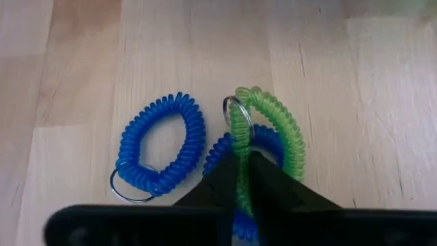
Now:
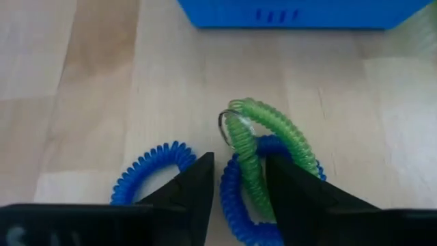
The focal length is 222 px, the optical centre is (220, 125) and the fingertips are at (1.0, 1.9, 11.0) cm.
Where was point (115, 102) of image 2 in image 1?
[103, 60]
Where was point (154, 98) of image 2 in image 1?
[141, 57]
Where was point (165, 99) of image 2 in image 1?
[152, 57]
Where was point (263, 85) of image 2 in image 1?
[247, 45]
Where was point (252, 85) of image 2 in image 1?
[237, 45]
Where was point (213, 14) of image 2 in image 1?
out of view
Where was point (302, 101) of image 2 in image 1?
[284, 60]
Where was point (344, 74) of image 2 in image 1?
[326, 34]
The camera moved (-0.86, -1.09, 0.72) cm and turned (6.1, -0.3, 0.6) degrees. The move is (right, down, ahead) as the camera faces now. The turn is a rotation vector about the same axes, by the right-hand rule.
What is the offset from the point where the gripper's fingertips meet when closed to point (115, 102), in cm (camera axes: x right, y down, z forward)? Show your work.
In image 1: (103, 60)
Lens distortion: small, but there's too little parallax to triangulate reliably
Depth by eye ≈ 13.2 cm
Right of the camera = (x - centre x) · depth / focal length = (115 - 220) · 13.2 / 222 = -6.2 cm
Down from the camera = (y - centre y) · depth / focal length = (102 - 125) · 13.2 / 222 = -1.4 cm
From the fingertips = (right, down, depth) - fingertips = (-6.2, -1.4, 13.2) - (1.0, 1.9, 11.0) = (-7.2, -3.3, 2.2) cm
Between the fingers? no
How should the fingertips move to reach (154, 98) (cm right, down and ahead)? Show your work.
In image 1: (141, 57)
Lens distortion: small
Corrected for the turn = (141, 57) rotated by (-6.1, 0.3, -0.6) degrees = (144, 83)
Disparity in y = 83 - 98 = -15 px
Pixels from centre = 83 - 125 = -42 px
Depth = (focal length · move down - pixels from centre · move ahead) / disparity = (222 · (-1.09) - (-42) · 0.72) / (-15) = (-241.98 - (-30.24)) / (-15) = -211.74 / (-15) = 14.1 cm
Right of the camera = (x - centre x) · depth / focal length = (154 - 220) · 14.1 / 222 = -4.2 cm
Down from the camera = (y - centre y) · depth / focal length = (98 - 125) · 14.1 / 222 = -1.7 cm
From the fingertips = (right, down, depth) - fingertips = (-4.2, -1.7, 14.1) - (1.0, 1.9, 11.0) = (-5.2, -3.6, 3.1) cm
Between the fingers? no
